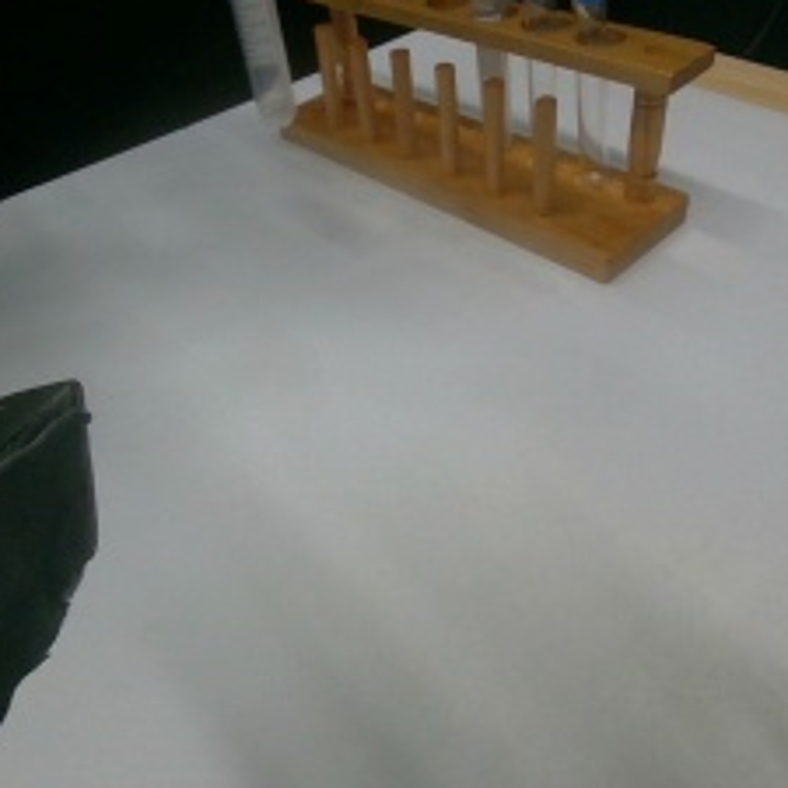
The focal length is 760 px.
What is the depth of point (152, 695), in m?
0.224
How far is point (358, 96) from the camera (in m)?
0.422
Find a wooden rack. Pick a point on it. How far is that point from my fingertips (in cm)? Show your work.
Where the fingertips would meet: pixel (443, 425), depth ≈ 11.2 cm
Wooden rack: pixel (502, 180), depth ≈ 37.0 cm
Ahead = object depth − fingertip depth = 37.0 − 11.2 = 25.8 cm
Right of the fingertips ≈ 5.0 cm
Down from the fingertips ≈ -10.0 cm
Distance = √(ahead² + right² + down²) = √(25.8² + 5.0² + (-10.0)²) = 28.1 cm
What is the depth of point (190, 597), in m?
0.247
